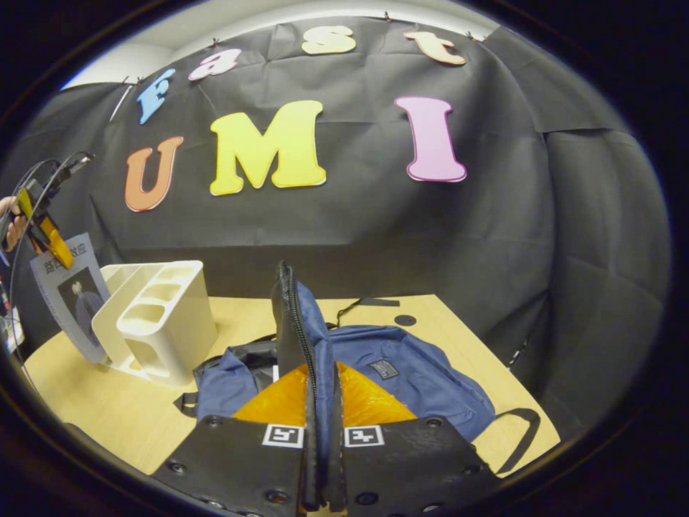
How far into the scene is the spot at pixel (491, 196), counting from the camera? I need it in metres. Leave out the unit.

0.554

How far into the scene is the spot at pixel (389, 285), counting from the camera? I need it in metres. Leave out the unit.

0.675

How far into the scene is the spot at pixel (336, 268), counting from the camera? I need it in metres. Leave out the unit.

0.649

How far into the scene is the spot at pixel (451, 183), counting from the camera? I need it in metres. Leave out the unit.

0.553

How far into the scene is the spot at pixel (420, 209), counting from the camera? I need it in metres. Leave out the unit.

0.583

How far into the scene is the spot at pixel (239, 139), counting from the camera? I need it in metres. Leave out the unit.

0.575

